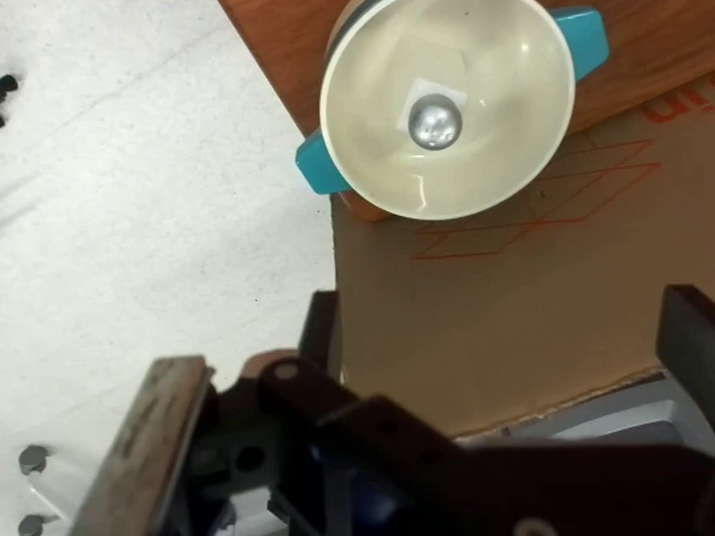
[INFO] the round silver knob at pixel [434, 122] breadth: 0.025 metres
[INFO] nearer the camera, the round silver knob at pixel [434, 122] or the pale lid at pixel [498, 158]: the round silver knob
